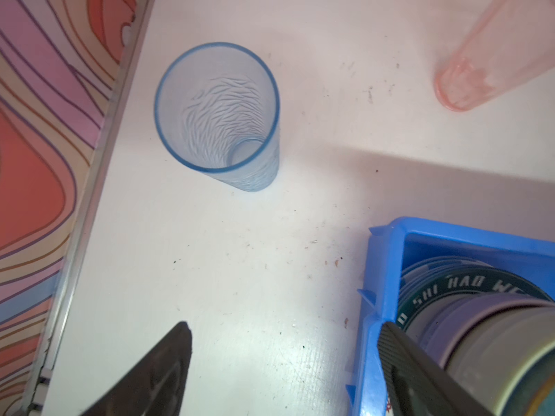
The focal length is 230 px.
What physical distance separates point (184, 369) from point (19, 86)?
0.342m

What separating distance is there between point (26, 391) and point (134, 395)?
44.6 cm

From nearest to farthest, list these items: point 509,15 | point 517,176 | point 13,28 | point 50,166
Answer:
point 509,15 → point 13,28 → point 517,176 → point 50,166

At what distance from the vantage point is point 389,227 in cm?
18.5

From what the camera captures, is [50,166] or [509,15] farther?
[50,166]

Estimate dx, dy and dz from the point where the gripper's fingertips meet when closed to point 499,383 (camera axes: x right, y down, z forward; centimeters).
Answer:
(12.3, 4.3, 3.3)

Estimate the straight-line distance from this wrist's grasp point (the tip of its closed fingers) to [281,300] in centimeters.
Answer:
18.8

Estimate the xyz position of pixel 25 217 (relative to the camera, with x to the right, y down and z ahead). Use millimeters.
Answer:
(-303, 10, 290)

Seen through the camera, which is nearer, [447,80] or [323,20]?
[447,80]

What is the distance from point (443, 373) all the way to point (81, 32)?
1.500 ft

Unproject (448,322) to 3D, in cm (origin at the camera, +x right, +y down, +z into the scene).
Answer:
(13.3, 8.3, 17.8)

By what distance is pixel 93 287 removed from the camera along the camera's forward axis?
29.1cm

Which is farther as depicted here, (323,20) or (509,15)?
(323,20)

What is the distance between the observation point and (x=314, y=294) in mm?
273

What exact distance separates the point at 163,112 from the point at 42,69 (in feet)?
0.779

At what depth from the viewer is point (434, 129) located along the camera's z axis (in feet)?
0.917

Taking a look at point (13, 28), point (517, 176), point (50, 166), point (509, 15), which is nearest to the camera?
point (509, 15)

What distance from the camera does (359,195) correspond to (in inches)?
10.98

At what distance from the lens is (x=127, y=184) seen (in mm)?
299

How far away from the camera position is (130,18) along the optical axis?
364mm

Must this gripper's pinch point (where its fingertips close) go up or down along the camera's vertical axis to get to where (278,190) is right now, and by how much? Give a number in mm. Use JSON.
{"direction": "up", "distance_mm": 69}

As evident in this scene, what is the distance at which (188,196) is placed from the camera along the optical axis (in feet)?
0.961

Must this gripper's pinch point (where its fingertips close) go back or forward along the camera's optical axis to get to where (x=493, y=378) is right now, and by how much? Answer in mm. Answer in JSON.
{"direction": "forward", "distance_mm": 37}

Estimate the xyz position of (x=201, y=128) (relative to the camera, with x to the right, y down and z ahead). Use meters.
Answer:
(-0.070, -0.069, 0.218)

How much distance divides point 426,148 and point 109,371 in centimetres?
45.3

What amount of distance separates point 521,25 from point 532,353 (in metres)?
0.214

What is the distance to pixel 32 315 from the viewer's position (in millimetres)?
323
